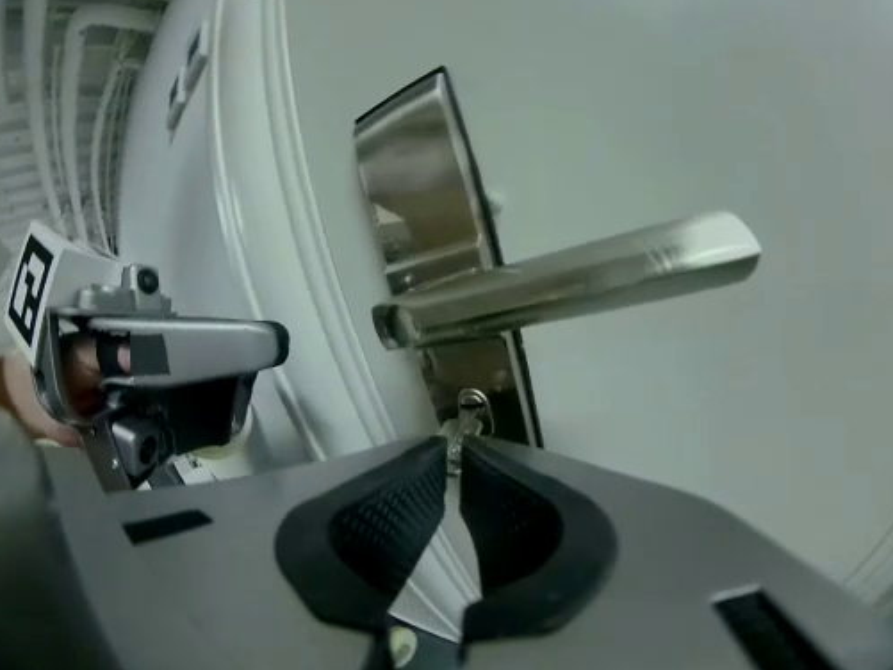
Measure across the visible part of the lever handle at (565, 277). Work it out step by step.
True size ≈ 1.9 cm
Endpoints: (559, 250), (574, 316)
Size in pixels = √((574 - 559)² + (316 - 250)²) = 68 px
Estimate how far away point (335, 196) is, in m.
0.18
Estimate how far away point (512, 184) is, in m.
0.13
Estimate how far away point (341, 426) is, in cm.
23.7
